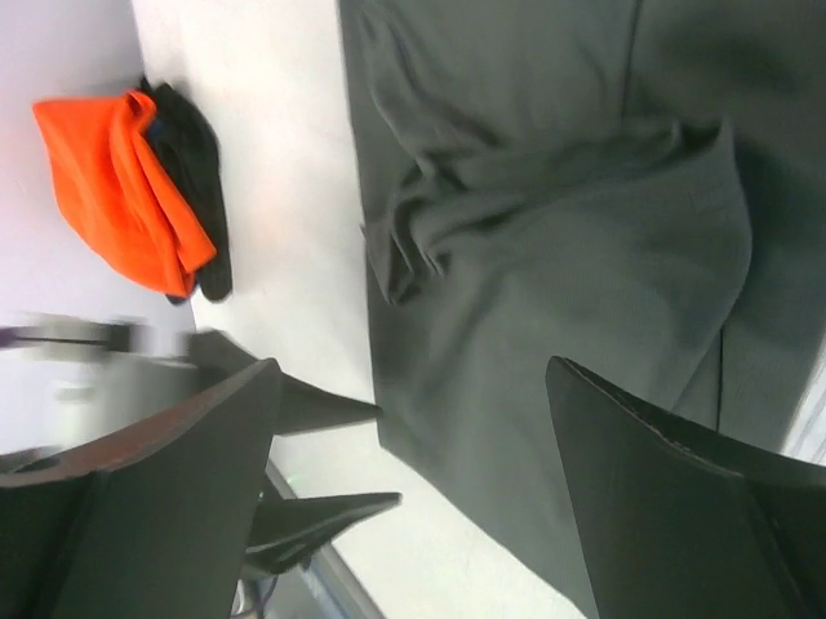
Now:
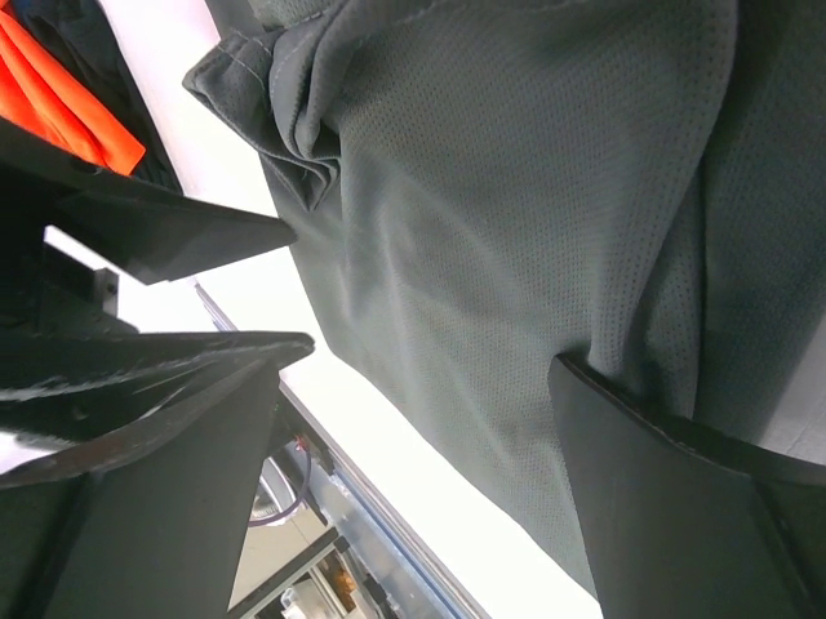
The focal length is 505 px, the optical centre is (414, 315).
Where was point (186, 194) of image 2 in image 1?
[235, 289]
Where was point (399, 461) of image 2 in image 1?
[402, 556]
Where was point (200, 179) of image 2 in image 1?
[263, 285]
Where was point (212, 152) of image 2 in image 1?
[290, 270]
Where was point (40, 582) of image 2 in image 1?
on the gripper
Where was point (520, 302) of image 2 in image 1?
hidden
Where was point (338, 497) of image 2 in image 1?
[302, 597]
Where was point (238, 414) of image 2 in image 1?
on the gripper
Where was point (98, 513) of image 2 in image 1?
on the gripper
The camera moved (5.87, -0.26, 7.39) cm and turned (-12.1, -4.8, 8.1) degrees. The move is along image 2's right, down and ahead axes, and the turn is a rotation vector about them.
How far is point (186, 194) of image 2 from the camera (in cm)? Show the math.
Match in image 1: (235, 289)
Lens distortion: small
Without the rotation = (235, 289) rotated by (12.1, 4.8, -8.1) degrees = (268, 205)
Shift in x = 268 - 186 = 82 px
Pixels from centre = 268 - 414 = -146 px
Depth = (focal length * move right - pixels from centre * move ahead) / shift = (505 * 5.87 - (-146) * 7.39) / 82 = (2964.35 - (-1078.94)) / 82 = 4043.29 / 82 = 49.3 cm
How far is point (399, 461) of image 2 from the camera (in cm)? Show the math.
Match in image 1: (402, 556)
Lens distortion: small
Without the rotation = (402, 556) rotated by (12.1, 4.8, -8.1) degrees = (468, 433)
Shift in x = 468 - 399 = 69 px
Pixels from centre = 468 - 414 = 54 px
Depth = (focal length * move right - pixels from centre * move ahead) / shift = (505 * 5.87 - 54 * 7.39) / 69 = (2964.35 - 399.06) / 69 = 2565.29 / 69 = 37.2 cm
